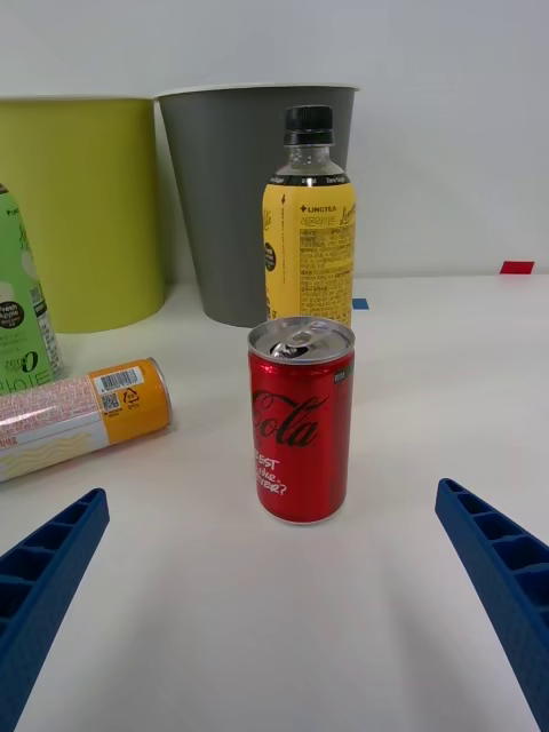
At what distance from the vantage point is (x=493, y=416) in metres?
0.334

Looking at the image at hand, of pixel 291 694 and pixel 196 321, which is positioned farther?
pixel 196 321

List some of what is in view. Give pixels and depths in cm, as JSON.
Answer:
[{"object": "red can", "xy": [302, 420], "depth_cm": 21.0}]

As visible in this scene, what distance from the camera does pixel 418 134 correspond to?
54.9 cm

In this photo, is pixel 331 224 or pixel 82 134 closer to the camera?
pixel 331 224

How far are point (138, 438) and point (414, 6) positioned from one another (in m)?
0.535

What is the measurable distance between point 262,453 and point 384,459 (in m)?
0.103

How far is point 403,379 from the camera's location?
15.18 inches

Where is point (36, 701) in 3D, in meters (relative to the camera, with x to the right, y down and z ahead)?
(-0.093, 0.132, 0.175)

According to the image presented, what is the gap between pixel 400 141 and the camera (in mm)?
553

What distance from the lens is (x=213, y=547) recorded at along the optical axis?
9.35 inches

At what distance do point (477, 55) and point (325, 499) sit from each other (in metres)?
0.545

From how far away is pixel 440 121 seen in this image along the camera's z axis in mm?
542

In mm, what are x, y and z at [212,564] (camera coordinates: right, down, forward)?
(-31, 101, 228)

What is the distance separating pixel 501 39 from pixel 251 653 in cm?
64.0

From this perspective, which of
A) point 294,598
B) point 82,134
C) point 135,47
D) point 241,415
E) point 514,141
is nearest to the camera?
point 294,598

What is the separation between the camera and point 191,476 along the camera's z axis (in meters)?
0.287

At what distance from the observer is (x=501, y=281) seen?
1.988 feet
